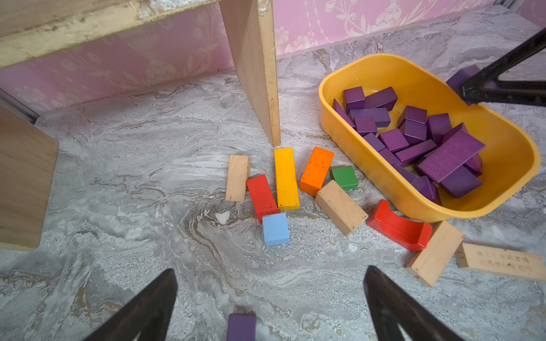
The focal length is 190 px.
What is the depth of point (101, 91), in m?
0.444
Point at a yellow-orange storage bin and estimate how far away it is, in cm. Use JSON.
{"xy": [495, 127], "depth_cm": 24.2}
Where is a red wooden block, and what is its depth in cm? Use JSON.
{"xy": [406, 232], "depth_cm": 23.0}
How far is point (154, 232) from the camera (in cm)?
27.3
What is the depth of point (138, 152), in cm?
34.5
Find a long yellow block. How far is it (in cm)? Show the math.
Position in the image: (285, 168)
Edge pixels: (282, 148), (289, 209)
Apparent span = sqrt((289 - 282)^2 + (209 - 148)^2) = 61 px
Actual span ≈ 9.1 cm
Depth = focal length * actual span / apparent span = 190 * 9.1 / 61 = 28.3 cm
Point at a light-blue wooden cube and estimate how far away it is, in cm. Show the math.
Position in the image: (275, 224)
Edge pixels: (263, 231), (287, 227)
Apparent span = sqrt((287 - 263)^2 + (231 - 227)^2) = 24 px
Actual span ≈ 3.0 cm
Depth = focal length * actual span / apparent span = 190 * 3.0 / 24 = 23.8 cm
